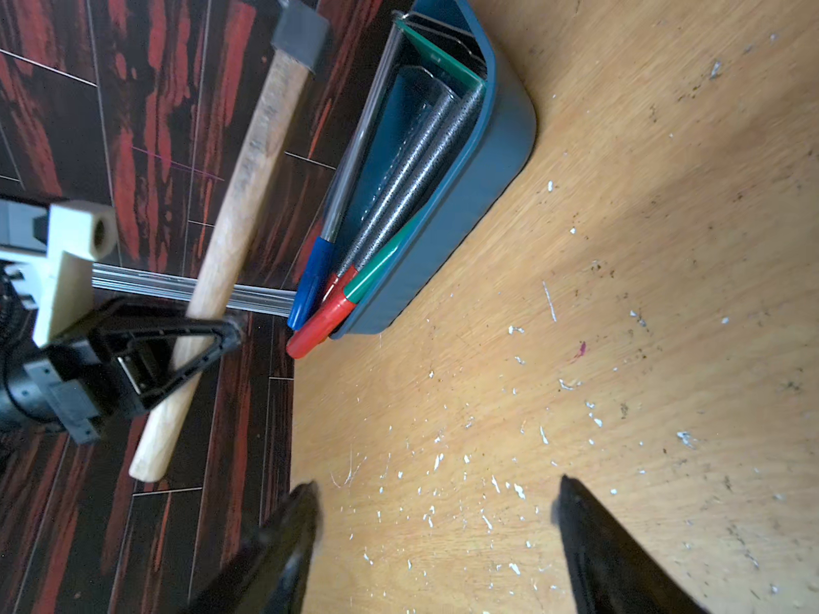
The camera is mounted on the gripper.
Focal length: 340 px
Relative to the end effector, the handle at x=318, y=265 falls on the left.
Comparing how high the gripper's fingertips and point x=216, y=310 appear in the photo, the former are lower.
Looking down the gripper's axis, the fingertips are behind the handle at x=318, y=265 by 325 mm.
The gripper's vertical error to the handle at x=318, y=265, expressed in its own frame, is 57 mm down.
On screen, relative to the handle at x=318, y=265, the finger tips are lower.
